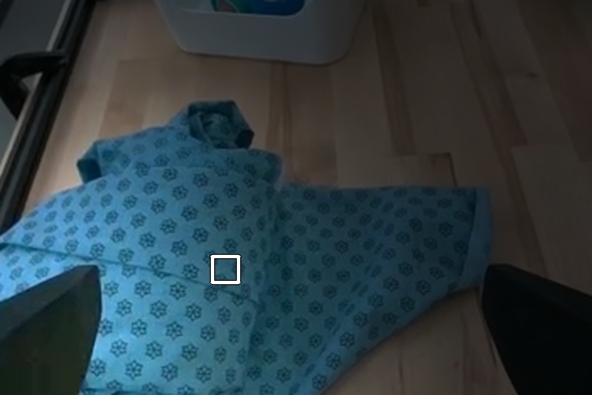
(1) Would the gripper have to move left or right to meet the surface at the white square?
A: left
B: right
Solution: A
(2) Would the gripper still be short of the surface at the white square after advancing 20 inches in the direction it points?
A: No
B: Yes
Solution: A
